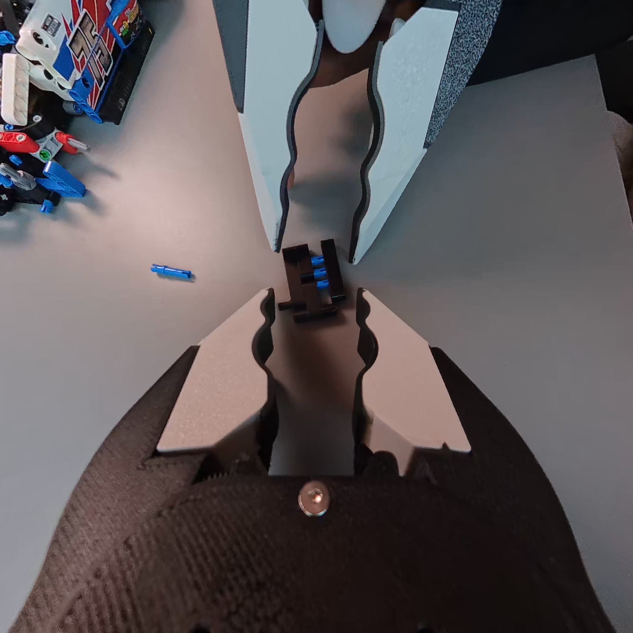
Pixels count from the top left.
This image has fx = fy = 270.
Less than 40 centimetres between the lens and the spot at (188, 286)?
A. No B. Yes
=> B
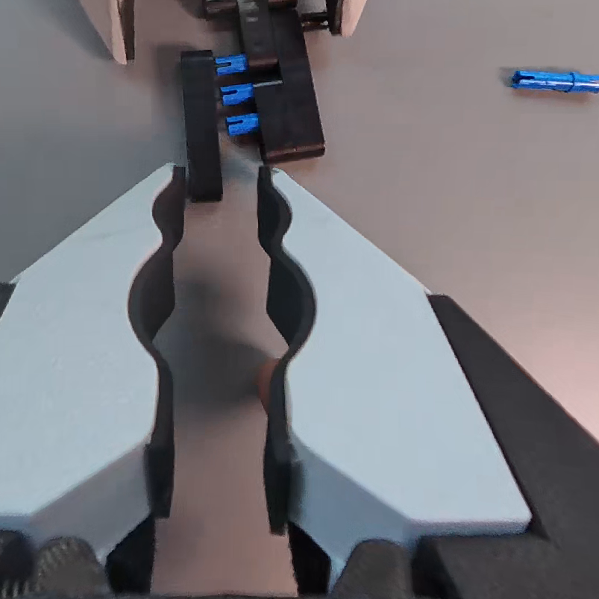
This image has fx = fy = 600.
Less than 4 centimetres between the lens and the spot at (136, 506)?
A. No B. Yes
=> A
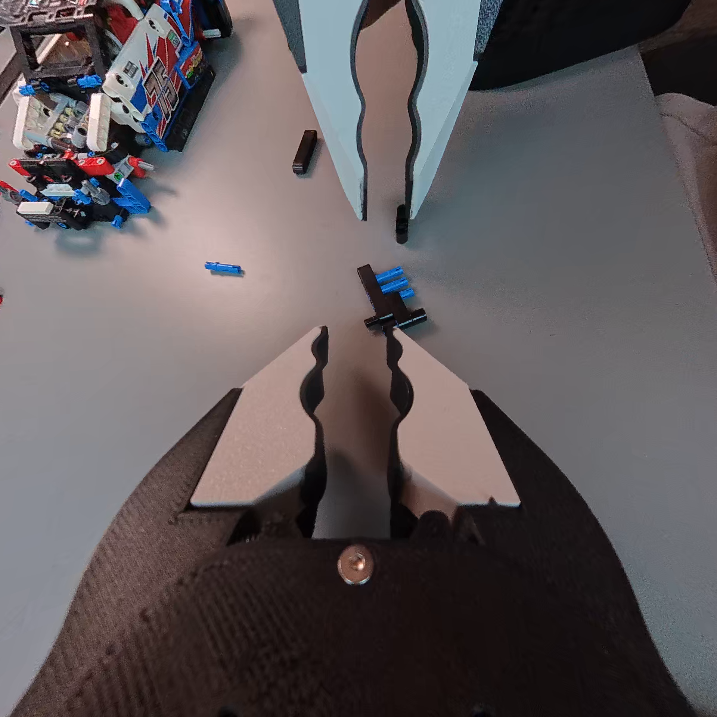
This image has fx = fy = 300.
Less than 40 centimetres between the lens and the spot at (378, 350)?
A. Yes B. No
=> A
